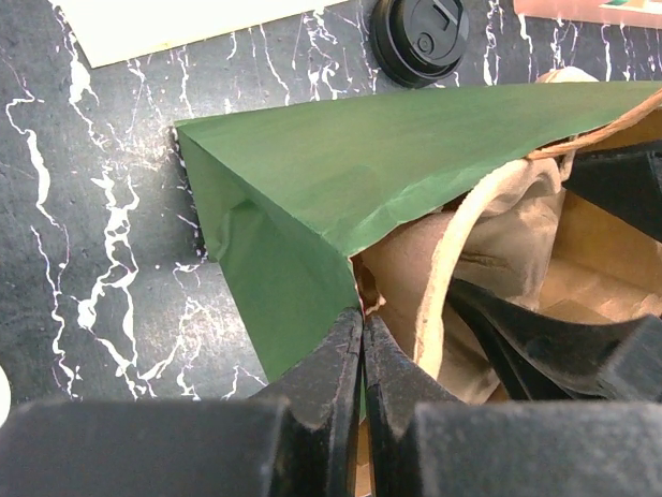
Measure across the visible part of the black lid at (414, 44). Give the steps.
Physical size ≈ 8.4 cm
Endpoints: (372, 44), (466, 44)
Apparent size = 466 − 372 = 94 px
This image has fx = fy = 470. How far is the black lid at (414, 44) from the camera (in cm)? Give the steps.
Distance from the camera = focal length × physical size ÷ apparent size = 470 × 8.4 ÷ 94 = 42.0 cm
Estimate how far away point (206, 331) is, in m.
0.374
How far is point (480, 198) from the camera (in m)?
0.131
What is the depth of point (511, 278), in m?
0.201
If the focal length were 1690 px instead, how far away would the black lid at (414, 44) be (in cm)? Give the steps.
Distance from the camera = focal length × physical size ÷ apparent size = 1690 × 8.4 ÷ 94 = 151.0 cm
